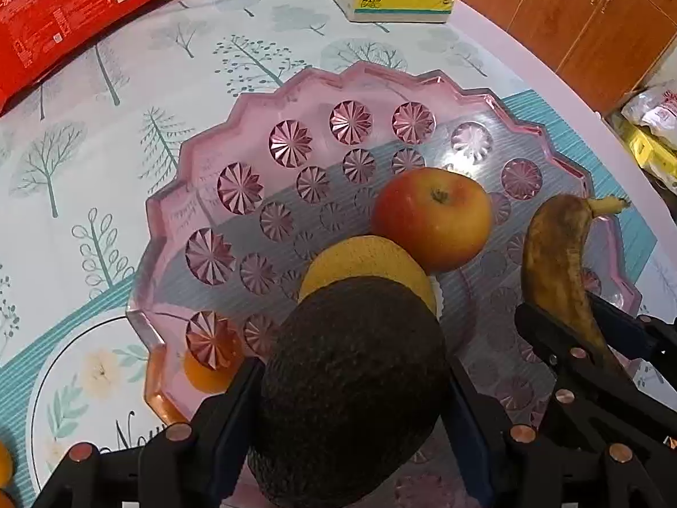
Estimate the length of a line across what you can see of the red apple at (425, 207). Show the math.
Actual size ≈ 6.2 cm
Opposite edges: (390, 181), (481, 249)
Apparent size = √((481 − 390)² + (249 − 181)²) = 114 px
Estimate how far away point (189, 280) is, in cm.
15.3
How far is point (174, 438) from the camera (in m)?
0.068
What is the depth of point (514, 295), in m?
0.214
